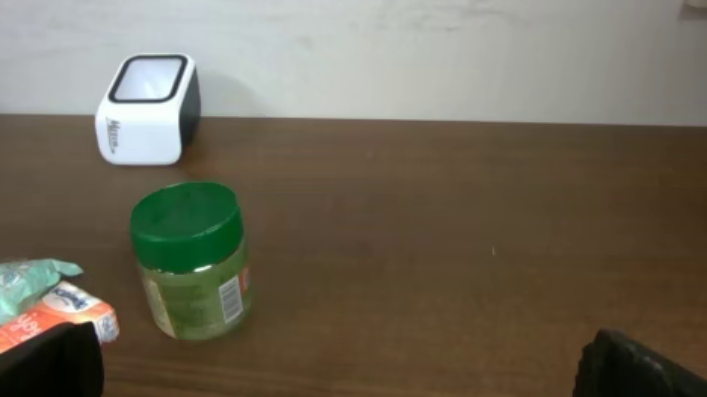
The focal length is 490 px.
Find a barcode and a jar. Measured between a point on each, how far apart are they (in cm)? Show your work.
Barcode: at (230, 290), depth ≈ 30.4 cm
Jar: at (186, 219), depth ≈ 28.9 cm
Offset across the image ≈ 5.1 cm
Depth offset = 30.4 − 28.9 = 1.5 cm
Total distance = √(offset across the image² + depth offset²) = √(5.1² + 1.5²) = 5.3 cm
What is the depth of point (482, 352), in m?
0.305
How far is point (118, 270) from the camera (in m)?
0.378
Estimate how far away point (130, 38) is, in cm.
60.4
